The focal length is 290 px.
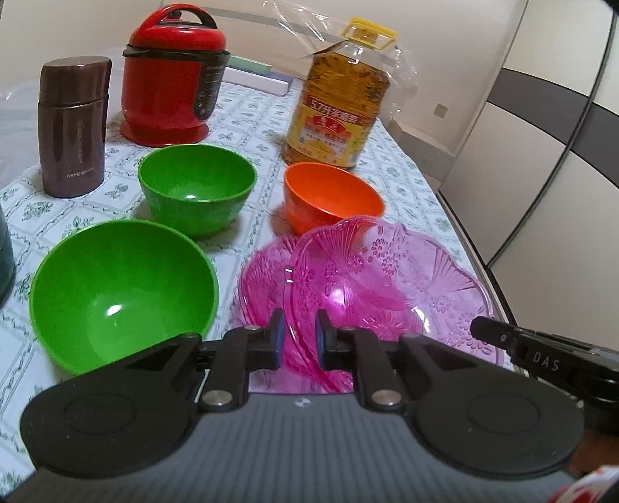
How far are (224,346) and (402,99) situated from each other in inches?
78.30

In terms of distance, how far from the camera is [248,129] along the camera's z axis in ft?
2.201

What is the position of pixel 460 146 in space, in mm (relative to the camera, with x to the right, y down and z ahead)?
(1182, -728, 1826)

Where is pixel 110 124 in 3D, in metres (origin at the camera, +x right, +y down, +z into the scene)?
(-0.427, -0.267, 0.498)

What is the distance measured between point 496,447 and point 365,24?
23.27 inches

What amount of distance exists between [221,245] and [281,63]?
5.411 feet

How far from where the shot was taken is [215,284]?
0.672ft

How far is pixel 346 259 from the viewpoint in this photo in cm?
23.5

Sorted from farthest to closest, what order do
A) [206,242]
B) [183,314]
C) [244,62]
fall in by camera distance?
[244,62], [206,242], [183,314]

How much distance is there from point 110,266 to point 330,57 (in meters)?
0.505

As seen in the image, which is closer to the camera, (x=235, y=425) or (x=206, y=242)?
(x=235, y=425)

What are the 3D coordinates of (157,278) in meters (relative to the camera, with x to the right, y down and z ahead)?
(-0.133, 0.031, 0.241)

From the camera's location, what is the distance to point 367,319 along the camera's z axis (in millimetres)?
227

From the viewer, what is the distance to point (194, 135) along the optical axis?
0.543 metres

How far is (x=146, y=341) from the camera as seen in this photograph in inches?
8.42

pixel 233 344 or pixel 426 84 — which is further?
pixel 426 84

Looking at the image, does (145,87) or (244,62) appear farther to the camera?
(244,62)

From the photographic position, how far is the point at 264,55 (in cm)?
152.1

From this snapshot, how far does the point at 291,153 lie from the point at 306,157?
0.040 m

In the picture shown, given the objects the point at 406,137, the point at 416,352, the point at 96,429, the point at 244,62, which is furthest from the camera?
the point at 406,137

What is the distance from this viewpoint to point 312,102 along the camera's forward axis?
519mm

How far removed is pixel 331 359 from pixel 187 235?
275 mm

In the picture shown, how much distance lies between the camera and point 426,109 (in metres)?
1.741
